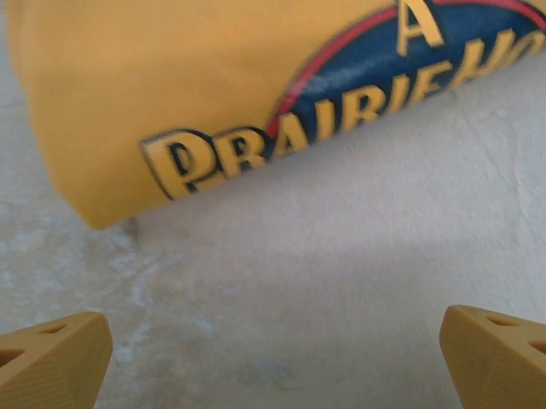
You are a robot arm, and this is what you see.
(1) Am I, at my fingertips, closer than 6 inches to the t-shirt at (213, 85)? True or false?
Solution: True
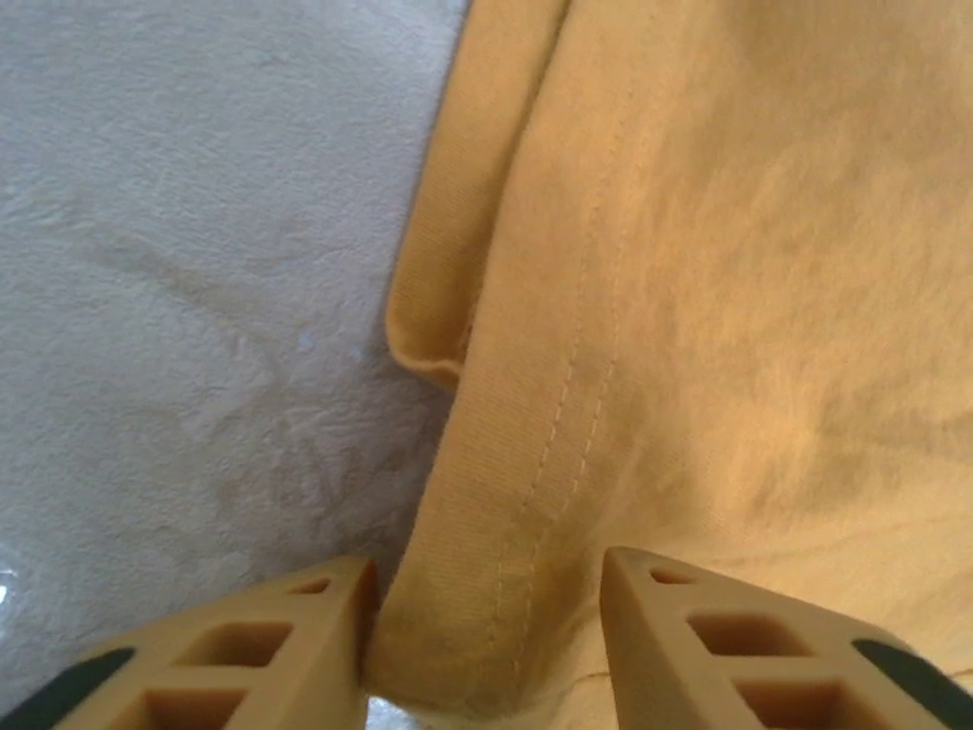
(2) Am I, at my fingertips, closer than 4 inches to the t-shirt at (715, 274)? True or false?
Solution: True
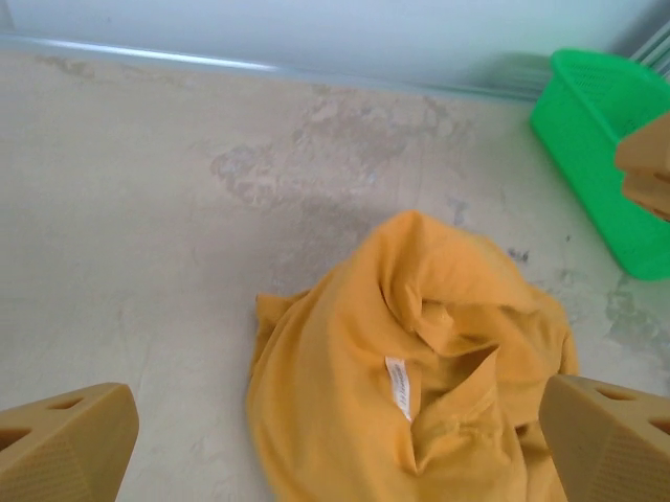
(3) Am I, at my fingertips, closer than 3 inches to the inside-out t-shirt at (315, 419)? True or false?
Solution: False
